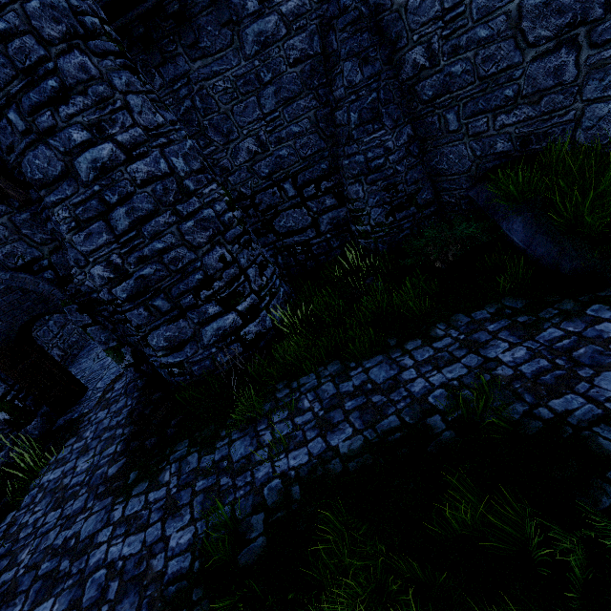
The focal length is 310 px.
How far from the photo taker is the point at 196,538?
430 cm

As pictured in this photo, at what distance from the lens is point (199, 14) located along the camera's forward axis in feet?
24.3

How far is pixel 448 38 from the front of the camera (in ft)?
21.4

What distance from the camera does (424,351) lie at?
5.39 metres

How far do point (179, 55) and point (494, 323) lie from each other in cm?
966

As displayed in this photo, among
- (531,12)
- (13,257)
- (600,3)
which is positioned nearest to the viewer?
(600,3)

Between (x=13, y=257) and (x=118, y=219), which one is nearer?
(x=118, y=219)

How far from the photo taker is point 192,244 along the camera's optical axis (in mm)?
6770

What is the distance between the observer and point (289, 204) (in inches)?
383

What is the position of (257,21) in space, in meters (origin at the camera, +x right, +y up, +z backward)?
(-1.18, 6.95, -7.48)

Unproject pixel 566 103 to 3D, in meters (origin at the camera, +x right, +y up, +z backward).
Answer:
(5.10, 3.95, -5.97)

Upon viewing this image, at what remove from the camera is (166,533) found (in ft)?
14.9

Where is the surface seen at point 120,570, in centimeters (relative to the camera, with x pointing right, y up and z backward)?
(-261, -375, -432)

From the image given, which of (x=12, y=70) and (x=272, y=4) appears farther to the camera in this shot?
(x=272, y=4)

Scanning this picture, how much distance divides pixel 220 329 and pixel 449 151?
737 centimetres

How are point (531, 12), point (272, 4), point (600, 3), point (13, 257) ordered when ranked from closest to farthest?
point (600, 3), point (531, 12), point (13, 257), point (272, 4)

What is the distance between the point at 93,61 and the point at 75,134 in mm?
1414

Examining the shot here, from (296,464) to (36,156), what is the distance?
7.28m

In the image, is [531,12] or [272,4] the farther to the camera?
[272,4]

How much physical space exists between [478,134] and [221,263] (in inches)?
267

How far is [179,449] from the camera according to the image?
19.3 ft

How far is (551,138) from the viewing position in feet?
21.1

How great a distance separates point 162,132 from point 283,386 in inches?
229
